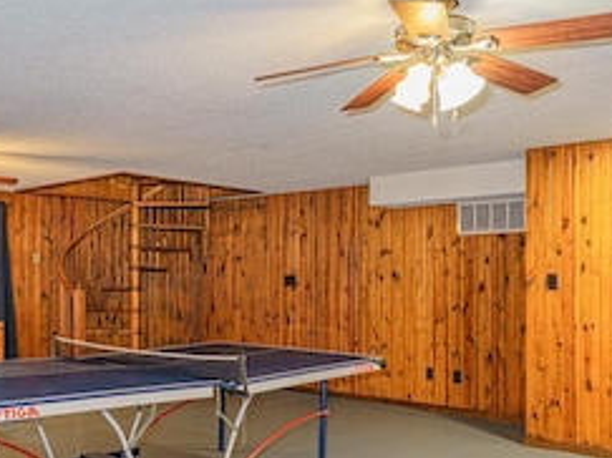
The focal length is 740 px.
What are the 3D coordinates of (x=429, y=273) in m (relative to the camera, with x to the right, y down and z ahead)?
(1.14, 0.44, 7.34)

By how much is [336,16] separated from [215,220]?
633 cm

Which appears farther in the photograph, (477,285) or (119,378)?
(477,285)

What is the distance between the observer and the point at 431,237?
7.33 metres

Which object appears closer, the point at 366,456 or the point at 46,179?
the point at 366,456

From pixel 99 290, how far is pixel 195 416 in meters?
2.60

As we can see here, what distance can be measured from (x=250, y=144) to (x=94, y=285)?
391 cm

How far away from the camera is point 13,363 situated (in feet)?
14.1

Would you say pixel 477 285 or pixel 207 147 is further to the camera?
pixel 477 285

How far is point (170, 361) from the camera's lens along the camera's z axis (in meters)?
4.46

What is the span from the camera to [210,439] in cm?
559

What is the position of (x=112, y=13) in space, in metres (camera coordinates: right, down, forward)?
(-0.72, -0.79, 2.68)

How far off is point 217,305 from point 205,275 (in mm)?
422

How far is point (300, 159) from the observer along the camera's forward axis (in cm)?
614

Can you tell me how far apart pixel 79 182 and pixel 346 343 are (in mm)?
3229

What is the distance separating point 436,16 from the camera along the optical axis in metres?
2.32

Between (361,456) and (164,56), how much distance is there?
3.28 m

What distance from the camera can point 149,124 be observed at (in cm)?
452

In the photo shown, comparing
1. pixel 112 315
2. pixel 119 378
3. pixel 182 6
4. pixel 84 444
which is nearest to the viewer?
pixel 182 6

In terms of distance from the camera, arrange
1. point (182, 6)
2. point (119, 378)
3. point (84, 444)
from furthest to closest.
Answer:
point (84, 444) > point (119, 378) > point (182, 6)

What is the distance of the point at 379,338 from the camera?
763 centimetres

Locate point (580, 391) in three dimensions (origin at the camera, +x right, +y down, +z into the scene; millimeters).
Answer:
(1899, 1165, 5490)

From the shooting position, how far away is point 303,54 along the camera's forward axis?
3253 mm
